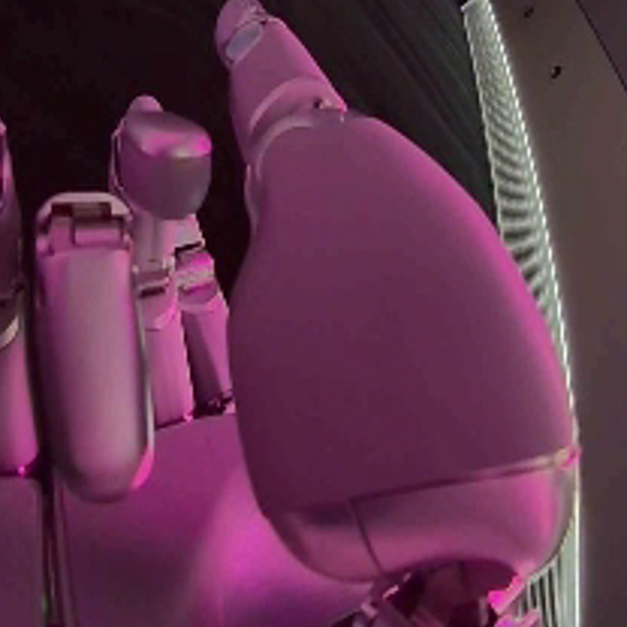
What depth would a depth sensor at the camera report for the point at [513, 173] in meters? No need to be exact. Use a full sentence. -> In this image, the depth of the point at [513, 173] is roughly 1.9 metres.
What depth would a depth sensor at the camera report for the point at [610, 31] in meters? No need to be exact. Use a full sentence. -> In this image, the depth of the point at [610, 31] is roughly 1.6 metres.
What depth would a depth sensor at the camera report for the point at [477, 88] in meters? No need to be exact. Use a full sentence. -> In this image, the depth of the point at [477, 88] is roughly 2.4 metres.
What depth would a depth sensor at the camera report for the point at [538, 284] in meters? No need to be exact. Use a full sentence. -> In this image, the depth of the point at [538, 284] is roughly 1.6 metres.
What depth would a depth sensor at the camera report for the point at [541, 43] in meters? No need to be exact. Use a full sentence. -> In this image, the depth of the point at [541, 43] is roughly 2.0 metres.
